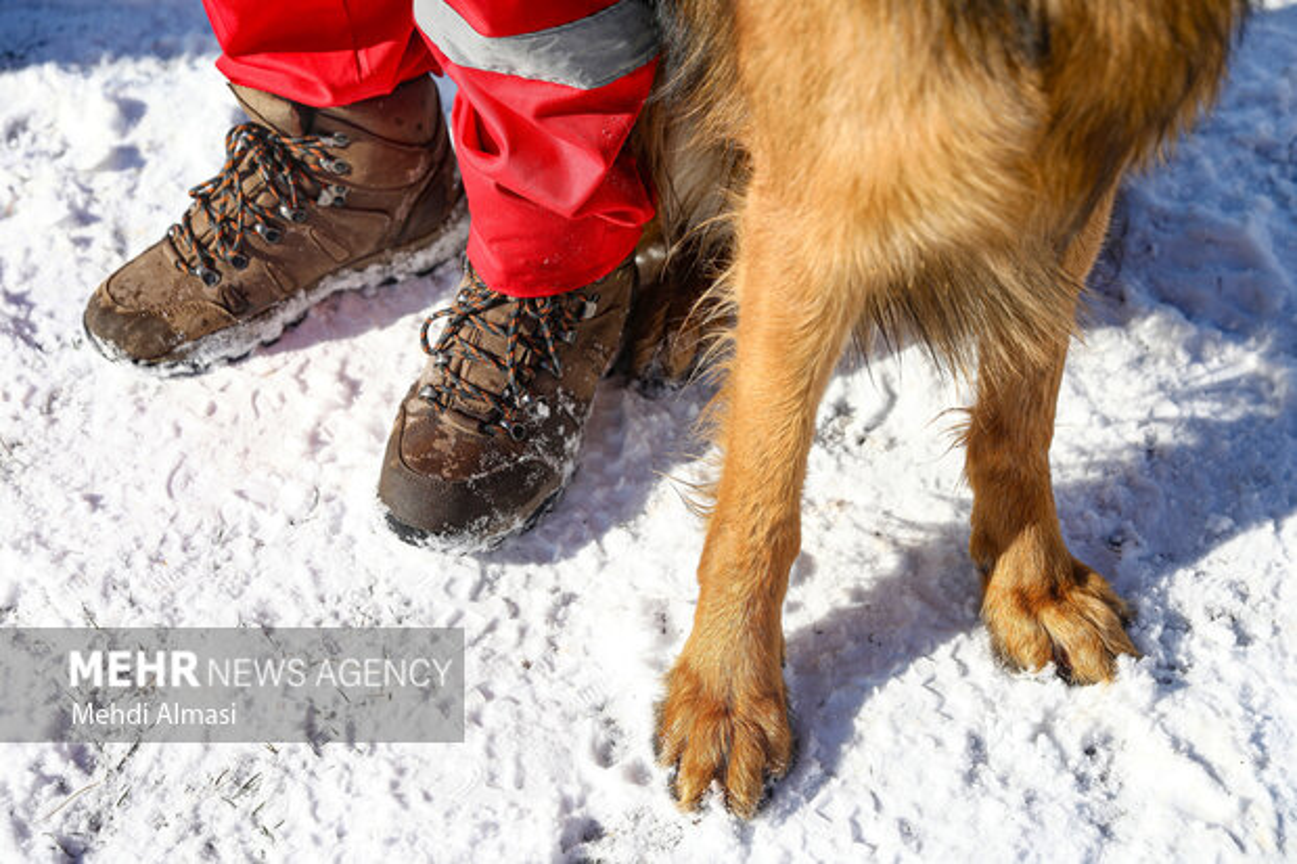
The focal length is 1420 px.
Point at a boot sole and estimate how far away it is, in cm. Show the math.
Location: (308, 298)
Edge pixels: (116, 360), (467, 231)
Apparent span = sqrt((467 - 116)**2 + (360 - 231)**2) = 374 px
Actual span ~ 27.4 cm
Depth = focal length * actual span / apparent span = 1420 * 27.4 / 374 = 104.0 cm
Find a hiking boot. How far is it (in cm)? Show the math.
Location: (289, 226)
Edge pixels: (97, 344), (444, 130)
Apparent span = sqrt((444 - 97)**2 + (344 - 130)**2) = 408 px
Actual span ~ 28.6 cm
Depth = focal length * actual span / apparent span = 1420 * 28.6 / 408 = 99.5 cm
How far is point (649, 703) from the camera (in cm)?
83.6
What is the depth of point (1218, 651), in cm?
85.2
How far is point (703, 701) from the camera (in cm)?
81.2
